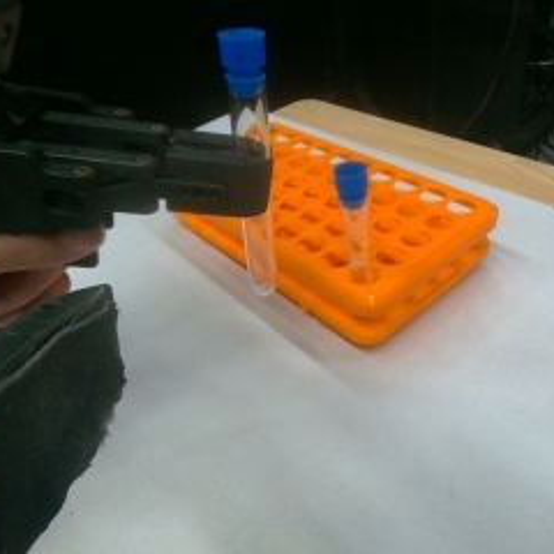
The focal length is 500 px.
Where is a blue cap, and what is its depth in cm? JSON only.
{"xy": [241, 40], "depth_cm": 16.4}
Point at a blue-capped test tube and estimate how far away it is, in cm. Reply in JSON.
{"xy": [349, 169], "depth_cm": 23.4}
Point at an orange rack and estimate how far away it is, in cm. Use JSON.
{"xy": [432, 222], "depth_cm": 31.6}
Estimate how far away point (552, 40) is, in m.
1.667
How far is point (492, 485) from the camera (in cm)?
22.8
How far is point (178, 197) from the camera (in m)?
0.188
